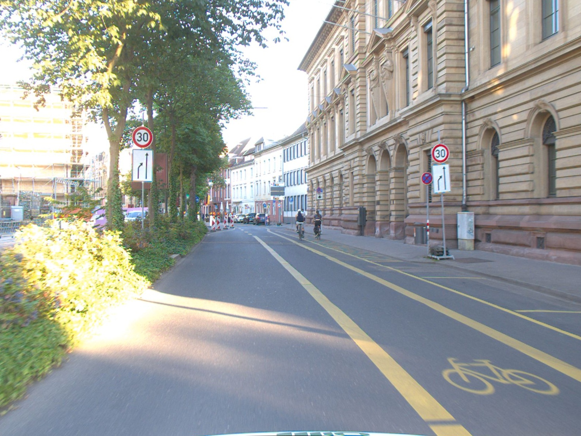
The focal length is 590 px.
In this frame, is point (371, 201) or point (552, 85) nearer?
point (552, 85)

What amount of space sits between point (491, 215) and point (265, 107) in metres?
22.4

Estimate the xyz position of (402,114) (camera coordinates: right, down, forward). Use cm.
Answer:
(520, -456, 2725)

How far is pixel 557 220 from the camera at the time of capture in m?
16.7

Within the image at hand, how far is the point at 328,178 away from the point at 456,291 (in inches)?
1571

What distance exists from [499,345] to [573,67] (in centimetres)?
1190

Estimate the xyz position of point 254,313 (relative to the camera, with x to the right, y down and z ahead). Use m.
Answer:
(-0.55, 1.38, 8.91)

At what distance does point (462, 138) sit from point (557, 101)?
6234mm

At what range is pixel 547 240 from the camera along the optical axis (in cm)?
1743

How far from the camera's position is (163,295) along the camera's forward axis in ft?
35.0

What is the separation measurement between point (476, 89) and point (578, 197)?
22.8 ft

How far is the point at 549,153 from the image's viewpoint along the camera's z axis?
60.3 feet

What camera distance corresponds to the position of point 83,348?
21.2 ft

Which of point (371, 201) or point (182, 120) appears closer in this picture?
point (182, 120)

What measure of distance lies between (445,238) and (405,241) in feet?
13.6

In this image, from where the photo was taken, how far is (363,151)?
120 feet

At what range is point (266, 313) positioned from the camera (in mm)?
8977

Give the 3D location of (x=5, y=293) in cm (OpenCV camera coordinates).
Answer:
(-276, 70, 569)

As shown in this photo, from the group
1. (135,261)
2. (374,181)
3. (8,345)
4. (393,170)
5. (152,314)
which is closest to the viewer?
(8,345)

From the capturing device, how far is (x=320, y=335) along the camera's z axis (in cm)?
739

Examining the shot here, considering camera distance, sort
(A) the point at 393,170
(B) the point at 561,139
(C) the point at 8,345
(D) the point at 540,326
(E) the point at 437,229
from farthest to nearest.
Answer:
(A) the point at 393,170
(E) the point at 437,229
(B) the point at 561,139
(D) the point at 540,326
(C) the point at 8,345

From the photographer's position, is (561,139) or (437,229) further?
(437,229)

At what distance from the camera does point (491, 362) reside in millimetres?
6244
